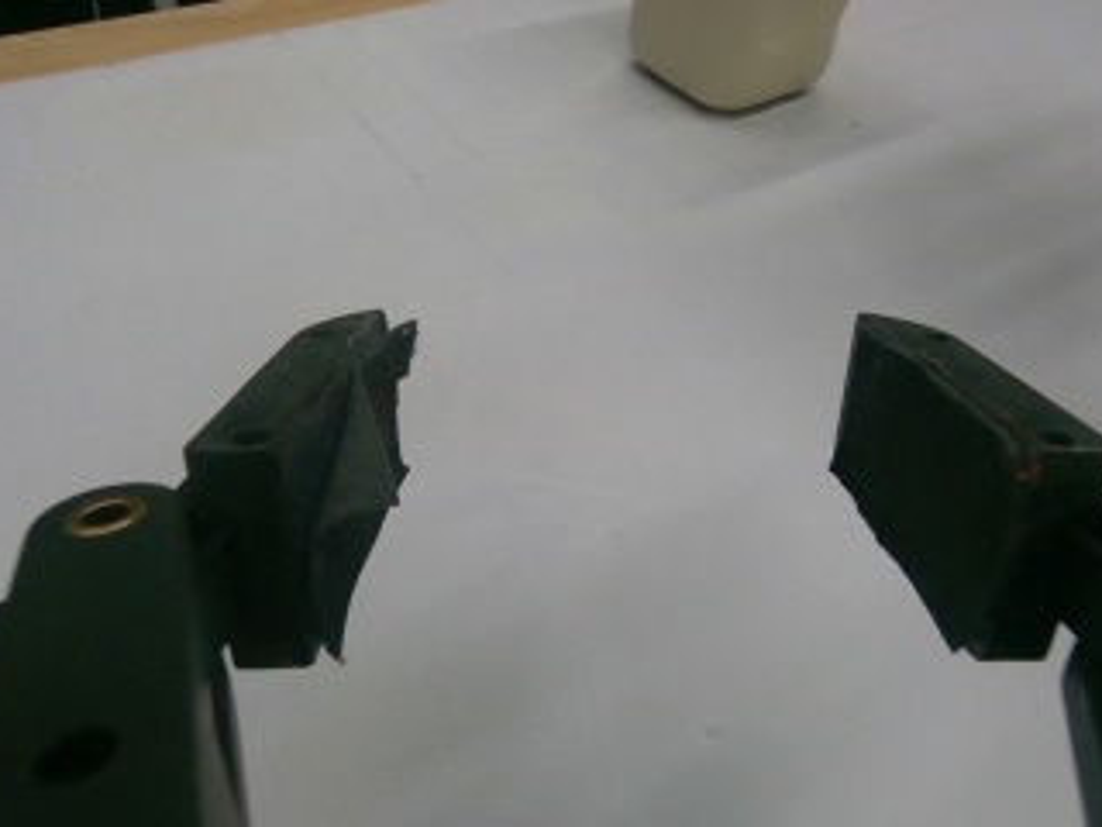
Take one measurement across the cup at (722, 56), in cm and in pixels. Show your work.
Physical size ≈ 9.1 cm
Edge pixels: (635, 56), (828, 56)
Size in the image = 828 − 635 = 193 px
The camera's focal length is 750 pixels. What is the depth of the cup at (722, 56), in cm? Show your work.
Depth = focal length × physical size ÷ size in the image = 750 × 9.1 ÷ 193 = 35.4 cm
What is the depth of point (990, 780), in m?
0.167
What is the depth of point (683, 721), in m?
0.171
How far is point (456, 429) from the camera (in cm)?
22.1
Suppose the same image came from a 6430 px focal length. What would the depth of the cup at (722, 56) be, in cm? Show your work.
Depth = focal length × physical size ÷ size in the image = 6430 × 9.1 ÷ 193 = 303.2 cm
